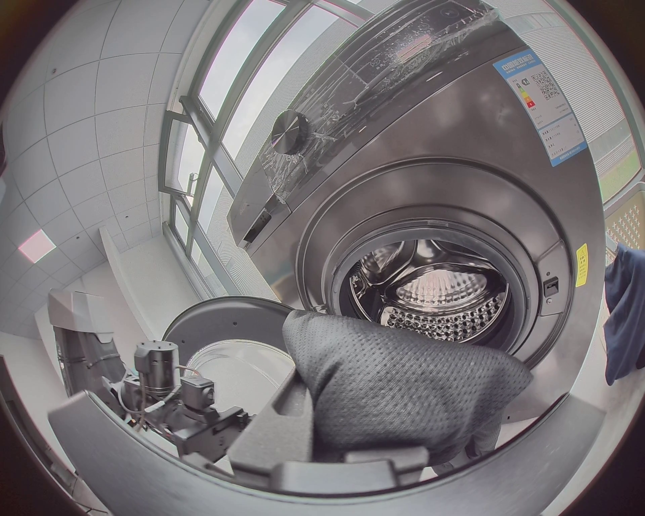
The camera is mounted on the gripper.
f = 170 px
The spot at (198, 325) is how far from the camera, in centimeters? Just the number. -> 28.7
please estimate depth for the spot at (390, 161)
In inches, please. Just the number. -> 6.5
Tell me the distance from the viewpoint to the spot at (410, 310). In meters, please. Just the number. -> 0.545
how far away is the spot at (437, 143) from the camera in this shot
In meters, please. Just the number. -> 0.131
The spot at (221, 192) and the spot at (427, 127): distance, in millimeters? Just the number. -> 2026
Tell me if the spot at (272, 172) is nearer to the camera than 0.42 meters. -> Yep
